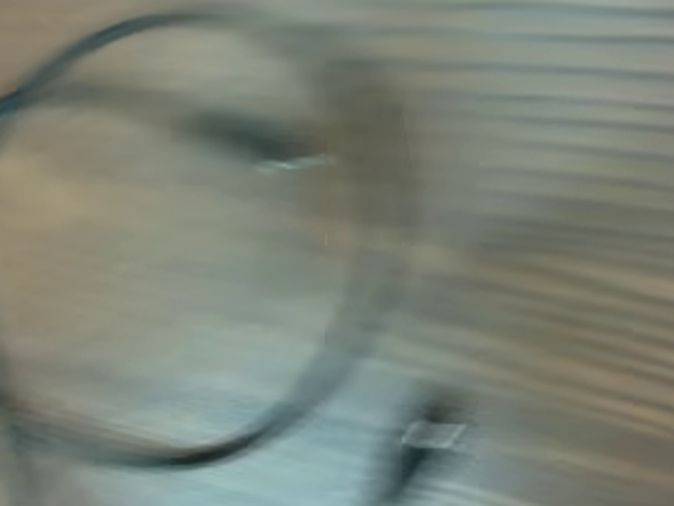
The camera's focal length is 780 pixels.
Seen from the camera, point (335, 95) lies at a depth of 25.7cm.
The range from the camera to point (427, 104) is 25.5cm.
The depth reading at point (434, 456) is 28.6cm.
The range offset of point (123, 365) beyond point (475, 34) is 4.0cm.
